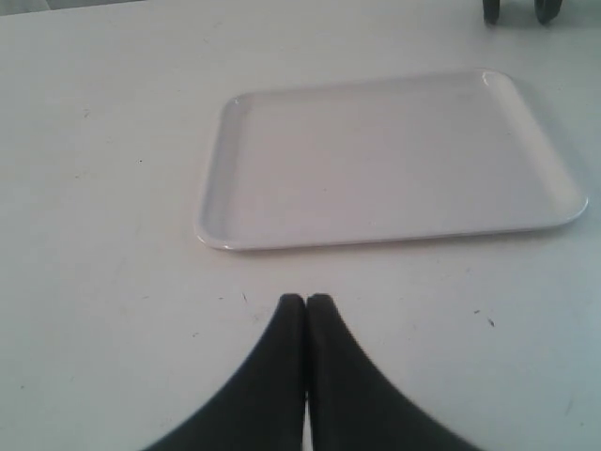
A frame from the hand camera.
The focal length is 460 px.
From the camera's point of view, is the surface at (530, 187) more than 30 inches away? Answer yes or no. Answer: no
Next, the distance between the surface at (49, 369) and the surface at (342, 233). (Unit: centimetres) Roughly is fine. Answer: 18
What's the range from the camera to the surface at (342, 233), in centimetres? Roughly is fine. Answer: 30
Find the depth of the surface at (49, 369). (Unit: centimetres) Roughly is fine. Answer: 25
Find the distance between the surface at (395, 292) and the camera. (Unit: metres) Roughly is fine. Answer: 0.27
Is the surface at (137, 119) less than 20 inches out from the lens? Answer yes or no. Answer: yes
